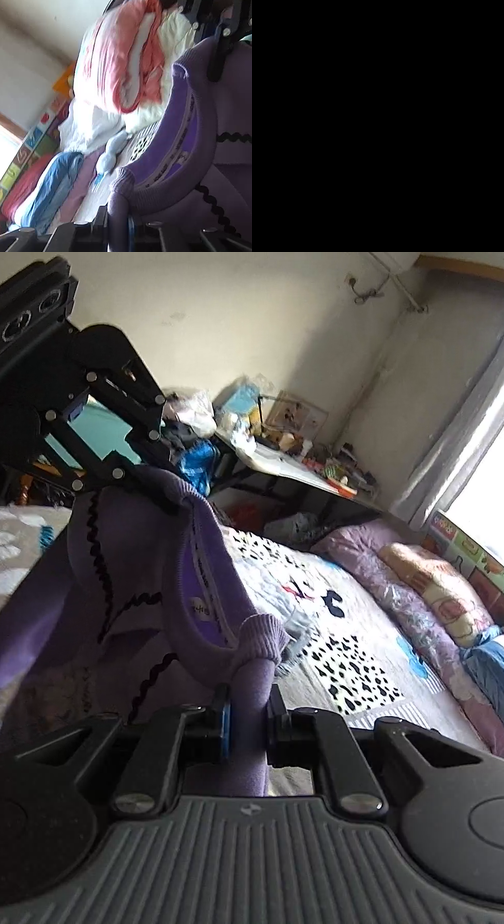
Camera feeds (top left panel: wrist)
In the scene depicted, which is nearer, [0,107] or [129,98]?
[129,98]

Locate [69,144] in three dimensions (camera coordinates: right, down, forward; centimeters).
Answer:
(-37.2, 11.9, 163.4)

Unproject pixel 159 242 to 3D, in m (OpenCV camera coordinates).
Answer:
(0.014, 0.045, 0.089)

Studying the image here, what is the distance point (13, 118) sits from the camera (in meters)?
1.739

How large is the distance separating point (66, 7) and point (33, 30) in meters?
0.468

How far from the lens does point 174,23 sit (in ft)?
3.405

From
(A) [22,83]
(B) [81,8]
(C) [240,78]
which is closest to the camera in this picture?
(C) [240,78]

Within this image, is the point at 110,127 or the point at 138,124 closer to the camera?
the point at 138,124

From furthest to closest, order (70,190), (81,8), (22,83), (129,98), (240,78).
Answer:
(22,83) > (81,8) > (70,190) > (129,98) > (240,78)

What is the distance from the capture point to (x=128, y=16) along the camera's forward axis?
3.650 feet

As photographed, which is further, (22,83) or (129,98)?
(22,83)

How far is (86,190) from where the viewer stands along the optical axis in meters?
1.314

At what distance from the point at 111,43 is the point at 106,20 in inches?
6.85

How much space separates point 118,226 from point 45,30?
6.692ft

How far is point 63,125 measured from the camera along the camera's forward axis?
1739 millimetres

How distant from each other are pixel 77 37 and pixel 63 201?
121.2cm

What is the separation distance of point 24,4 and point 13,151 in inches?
45.43

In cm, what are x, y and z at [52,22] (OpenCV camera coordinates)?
(-55.4, -81.4, 176.8)

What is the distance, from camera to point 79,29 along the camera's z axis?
68.78 inches

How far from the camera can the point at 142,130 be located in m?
1.239

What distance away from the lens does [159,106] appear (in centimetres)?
113.3

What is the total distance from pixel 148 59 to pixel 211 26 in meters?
0.914

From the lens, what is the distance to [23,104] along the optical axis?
5.935 ft
